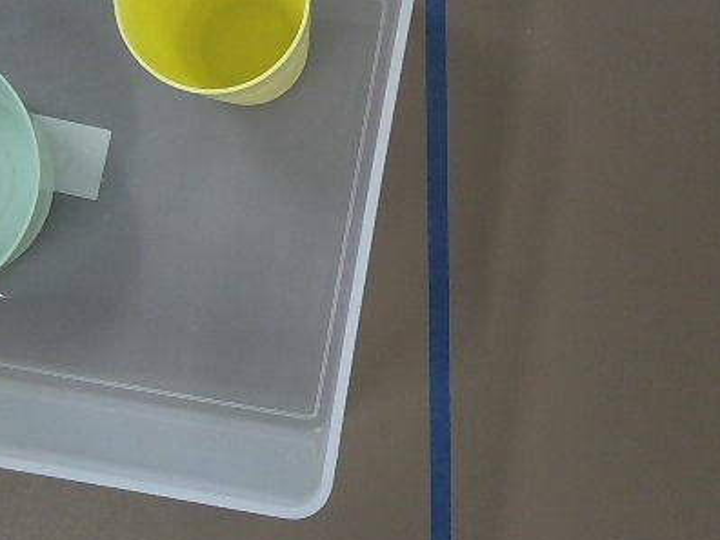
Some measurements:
Question: Depth of point (704, 75) from the viewer? No need to be exact.
Answer: approx. 401 mm

Question: From the camera, how far is the box at (173, 437)? No need to be exact.
Answer: approx. 384 mm

Question: is point (564, 11) further away than 210 mm from cam
Answer: yes

Question: distance between the box at (173, 437) and point (46, 339)? No need to be exact.
Answer: approx. 88 mm

